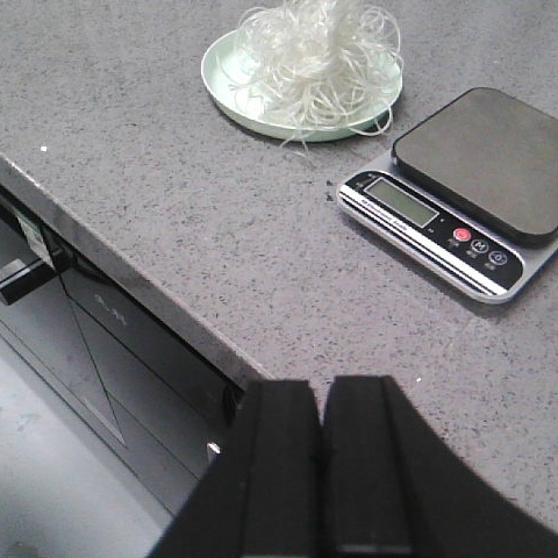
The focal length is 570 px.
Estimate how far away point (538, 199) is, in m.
0.409
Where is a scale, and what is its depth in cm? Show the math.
Location: (480, 192)
Endpoints: (419, 124), (555, 250)
Apparent size = √((555 − 419)² + (250 − 124)²) = 185 px
Real size ≈ 14.2 cm
Distance = focal length × real size / apparent size = 570 × 14.2 / 185 = 43.8 cm
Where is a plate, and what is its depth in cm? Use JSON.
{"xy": [224, 64], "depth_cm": 54.0}
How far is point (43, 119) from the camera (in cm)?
48.4
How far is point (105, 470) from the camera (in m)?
1.144
